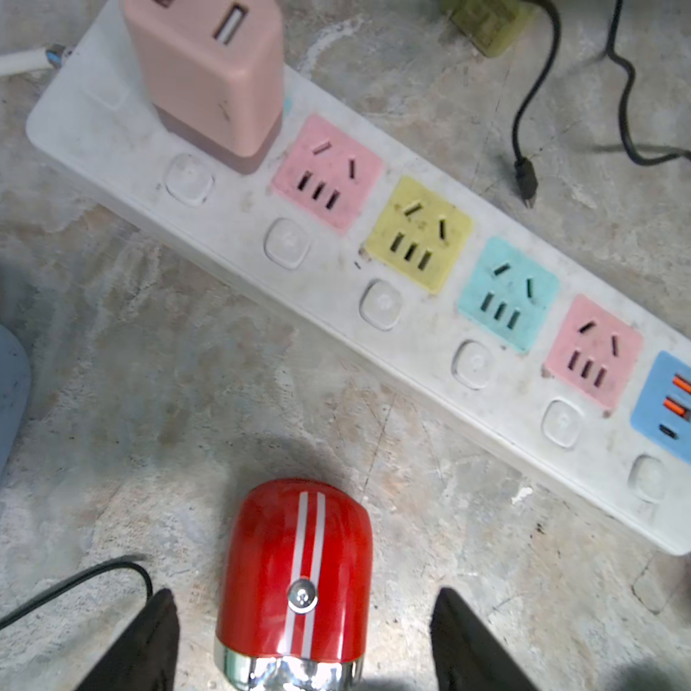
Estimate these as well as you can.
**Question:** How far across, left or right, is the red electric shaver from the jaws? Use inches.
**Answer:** 0.1 in to the left

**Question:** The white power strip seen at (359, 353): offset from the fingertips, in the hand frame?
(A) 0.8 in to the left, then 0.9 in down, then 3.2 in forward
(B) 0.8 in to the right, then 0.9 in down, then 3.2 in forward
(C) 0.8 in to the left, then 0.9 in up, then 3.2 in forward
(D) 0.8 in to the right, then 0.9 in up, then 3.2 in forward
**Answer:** (D) 0.8 in to the right, then 0.9 in up, then 3.2 in forward

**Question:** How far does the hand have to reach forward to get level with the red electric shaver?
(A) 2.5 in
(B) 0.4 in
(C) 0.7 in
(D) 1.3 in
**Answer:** (D) 1.3 in

